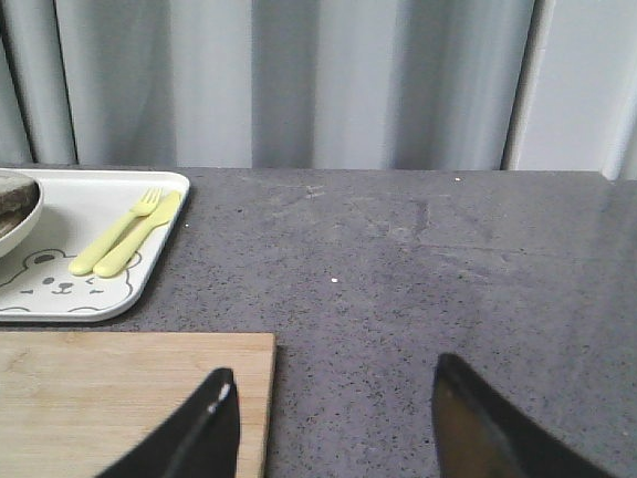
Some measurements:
I need to move sideways to line up with the tray near (29, 287), and the move is twenty-six centimetres to the left.
Counting only the direction the gripper points, the yellow cutlery near (119, 255) is ahead of the jaw tips by thirty-seven centimetres.
To be level with the tray near (29, 287), the gripper must still advance thirty-two centimetres.
The off-center distance of the yellow cutlery near (119, 255) from the gripper centerline is twenty centimetres to the left.
